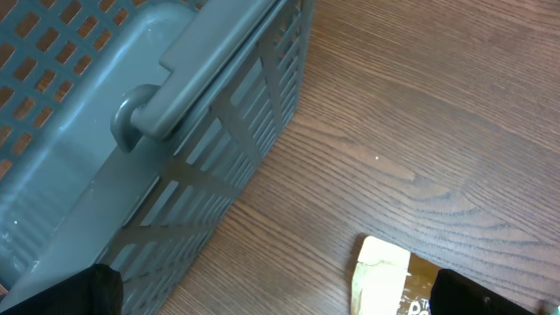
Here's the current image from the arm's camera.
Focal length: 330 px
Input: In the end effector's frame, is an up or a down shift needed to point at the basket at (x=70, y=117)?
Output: down
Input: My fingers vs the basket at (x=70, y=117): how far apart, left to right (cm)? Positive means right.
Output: -23.7
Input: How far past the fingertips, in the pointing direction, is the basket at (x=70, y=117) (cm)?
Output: 29.6
